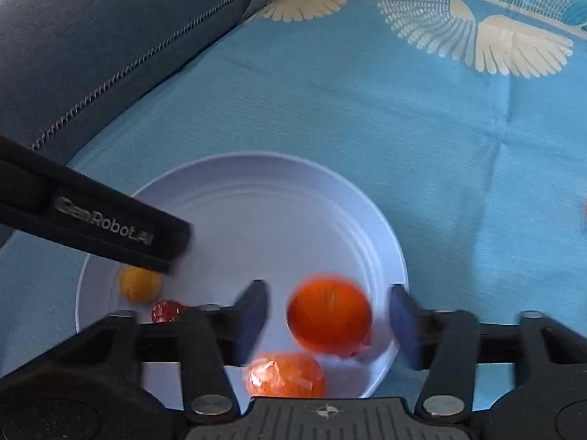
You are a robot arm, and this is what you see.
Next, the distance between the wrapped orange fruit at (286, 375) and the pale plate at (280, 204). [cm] About 11.9 cm
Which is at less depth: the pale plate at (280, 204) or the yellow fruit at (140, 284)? The yellow fruit
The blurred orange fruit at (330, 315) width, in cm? About 4.1 cm
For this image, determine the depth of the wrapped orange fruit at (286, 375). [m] About 0.169 m
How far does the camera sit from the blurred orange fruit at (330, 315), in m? About 0.175 m
